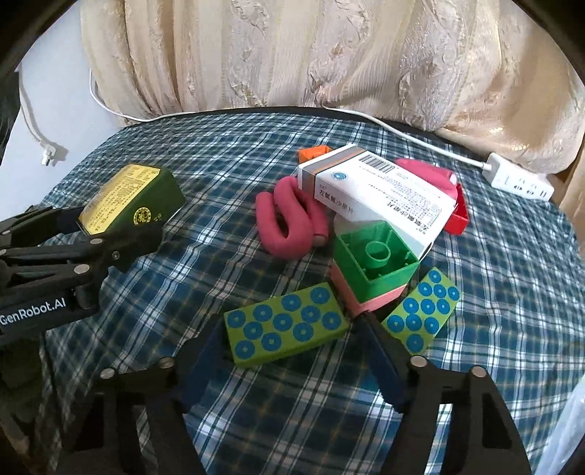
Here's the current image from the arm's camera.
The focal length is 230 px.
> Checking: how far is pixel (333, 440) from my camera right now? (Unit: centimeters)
8.4
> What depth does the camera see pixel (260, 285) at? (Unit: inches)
5.5
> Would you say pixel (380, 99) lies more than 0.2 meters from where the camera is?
yes
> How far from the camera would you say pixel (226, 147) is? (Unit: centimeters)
26.8
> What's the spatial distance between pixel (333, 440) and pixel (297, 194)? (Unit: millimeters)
165
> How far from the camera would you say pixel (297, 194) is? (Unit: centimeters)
16.9
